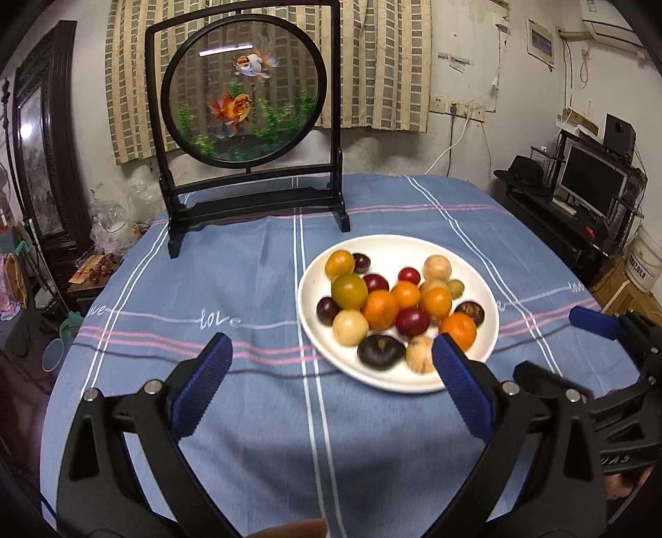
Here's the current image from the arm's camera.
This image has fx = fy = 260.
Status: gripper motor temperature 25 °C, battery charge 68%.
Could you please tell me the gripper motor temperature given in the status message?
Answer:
The gripper motor temperature is 25 °C.
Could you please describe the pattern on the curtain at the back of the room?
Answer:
The beige curtain has rows of small, dark rectangular marks.
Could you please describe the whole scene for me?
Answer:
A white plate filled with round, fruit-like items in orange, dark red, yellow and brown sits on a surface covered with a blue striped cloth. Behind it stands a dark frame holding a round panel decorated with fish and green plants. A patterned curtain, a dark mirror-like piece of furniture and a desk with a monitor can be seen around the room.
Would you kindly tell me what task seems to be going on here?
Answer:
Possibly picking up items from a plate.
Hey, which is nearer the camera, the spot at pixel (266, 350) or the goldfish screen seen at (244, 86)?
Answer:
spot at pixel (266, 350)
